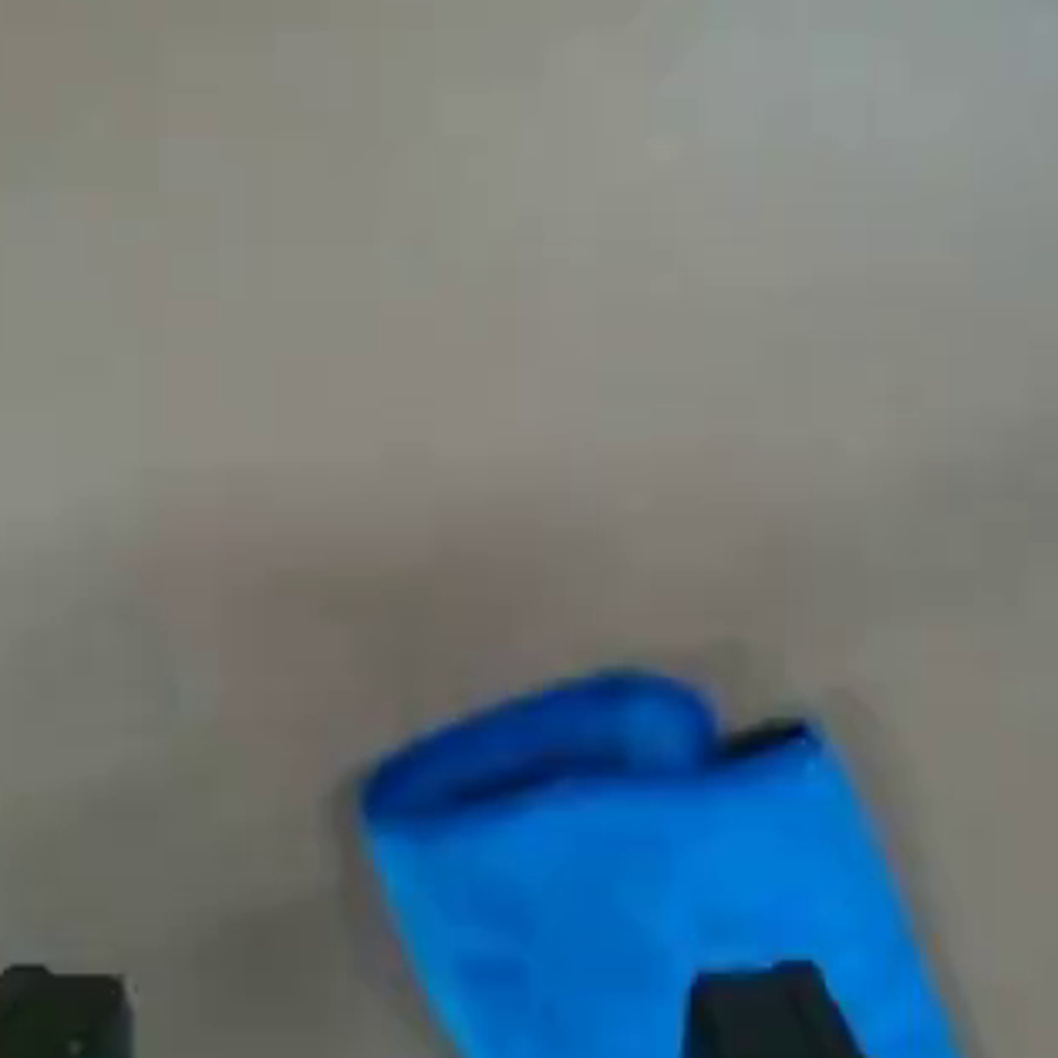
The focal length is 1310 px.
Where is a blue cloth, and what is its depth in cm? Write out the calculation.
Pixel: (581, 854)
Opposite edges: (463, 1056), (900, 910)
Size in the image = √((900 − 463)² + (1056 − 910)²) = 461 px
Real size ≈ 10.4 cm
Distance from the camera = focal length × real size / size in the image = 1310 × 10.4 / 461 = 29.6 cm
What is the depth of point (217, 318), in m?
0.293
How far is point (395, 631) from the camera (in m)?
0.305
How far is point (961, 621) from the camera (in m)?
0.305
